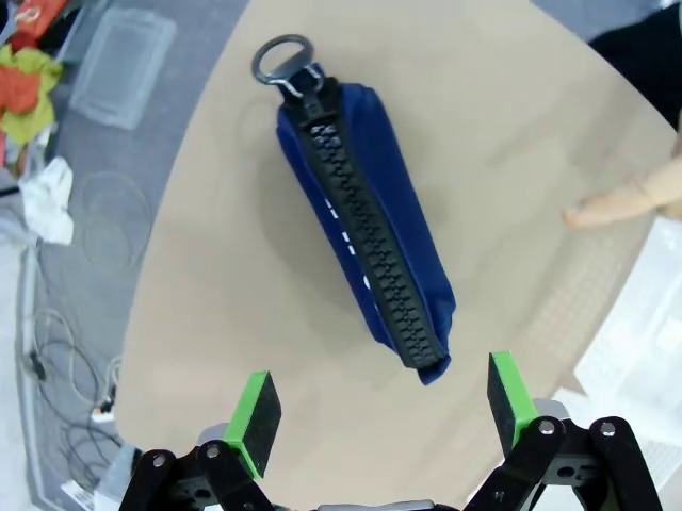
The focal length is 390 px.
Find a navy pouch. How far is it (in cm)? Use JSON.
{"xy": [335, 132], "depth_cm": 19.7}
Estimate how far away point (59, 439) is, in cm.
144.4
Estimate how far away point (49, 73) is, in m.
0.903
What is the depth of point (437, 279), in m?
0.301
